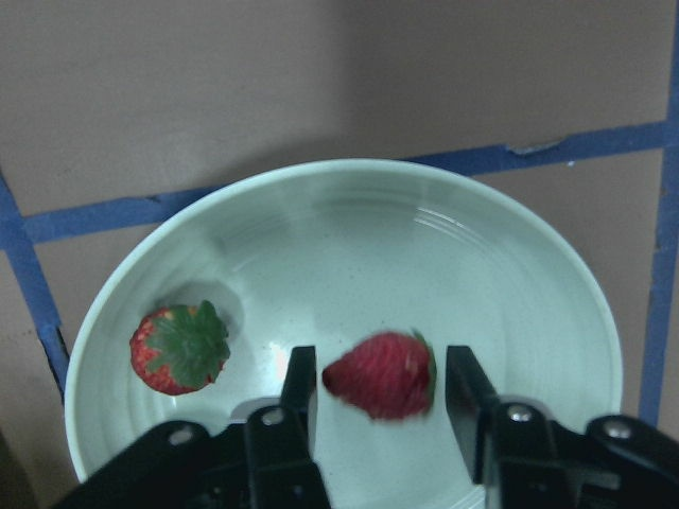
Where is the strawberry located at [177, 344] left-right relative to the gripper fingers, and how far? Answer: It comes to 6 cm to the left.
